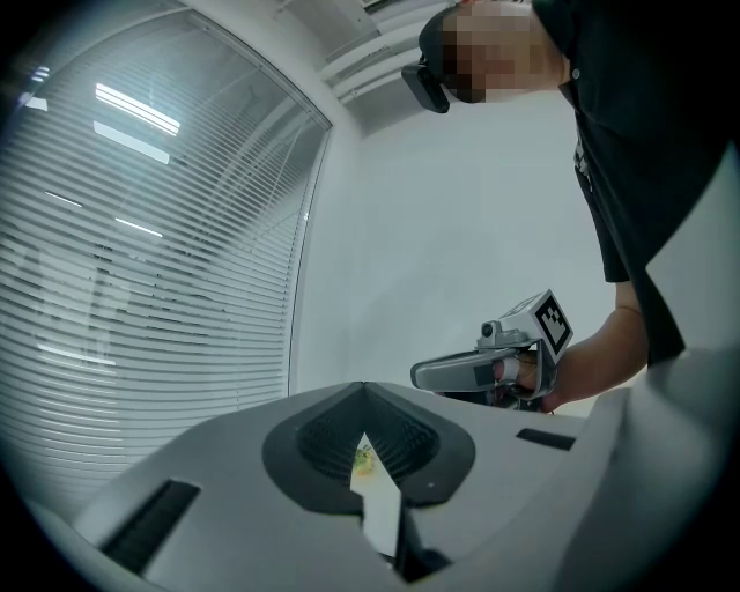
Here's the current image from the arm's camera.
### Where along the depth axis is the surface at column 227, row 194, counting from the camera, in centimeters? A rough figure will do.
41 cm.

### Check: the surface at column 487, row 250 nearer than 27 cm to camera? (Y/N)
N.

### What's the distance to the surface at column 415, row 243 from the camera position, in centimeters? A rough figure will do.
68 cm.

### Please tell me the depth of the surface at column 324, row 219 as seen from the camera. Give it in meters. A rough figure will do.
0.73 m.

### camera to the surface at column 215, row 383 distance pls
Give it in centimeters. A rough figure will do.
34 cm.

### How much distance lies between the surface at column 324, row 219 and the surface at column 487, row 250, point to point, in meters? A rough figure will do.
0.68 m.

